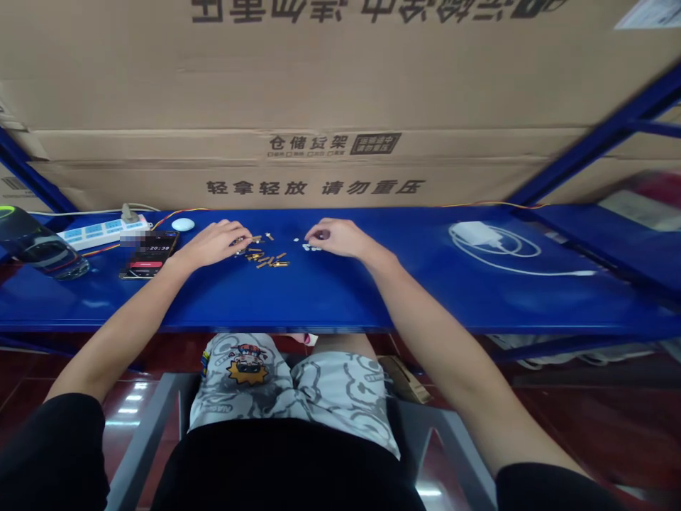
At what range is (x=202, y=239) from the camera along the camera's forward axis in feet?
1.072

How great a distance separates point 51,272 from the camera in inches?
10.19

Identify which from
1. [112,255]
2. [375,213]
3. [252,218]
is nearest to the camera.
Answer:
[112,255]

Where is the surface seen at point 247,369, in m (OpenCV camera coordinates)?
(-0.187, 0.325, 0.448)

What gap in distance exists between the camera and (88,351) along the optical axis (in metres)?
0.182

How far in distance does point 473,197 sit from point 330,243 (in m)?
0.466

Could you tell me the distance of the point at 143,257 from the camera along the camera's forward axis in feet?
1.129

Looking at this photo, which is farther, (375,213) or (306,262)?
(375,213)

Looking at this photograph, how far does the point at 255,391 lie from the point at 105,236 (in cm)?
52.8

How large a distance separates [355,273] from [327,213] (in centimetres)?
25.3

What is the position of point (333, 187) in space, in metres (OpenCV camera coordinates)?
(-0.016, -0.206, 0.553)

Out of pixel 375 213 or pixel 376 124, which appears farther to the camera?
pixel 375 213

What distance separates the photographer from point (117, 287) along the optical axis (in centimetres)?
33.4

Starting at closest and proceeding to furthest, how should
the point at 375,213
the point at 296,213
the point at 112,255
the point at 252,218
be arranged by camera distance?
the point at 112,255, the point at 252,218, the point at 296,213, the point at 375,213

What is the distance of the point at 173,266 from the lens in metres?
0.281

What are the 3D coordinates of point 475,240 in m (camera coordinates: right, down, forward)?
(0.253, -0.042, 0.605)

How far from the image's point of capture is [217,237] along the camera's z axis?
335 millimetres

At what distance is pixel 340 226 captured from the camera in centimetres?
41.4

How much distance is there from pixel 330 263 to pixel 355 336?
29.6 cm

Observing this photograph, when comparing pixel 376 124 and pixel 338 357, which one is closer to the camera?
pixel 376 124

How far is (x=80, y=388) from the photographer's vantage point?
16.3 cm

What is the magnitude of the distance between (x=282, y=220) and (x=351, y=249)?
244mm

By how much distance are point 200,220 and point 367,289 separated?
1.410 feet
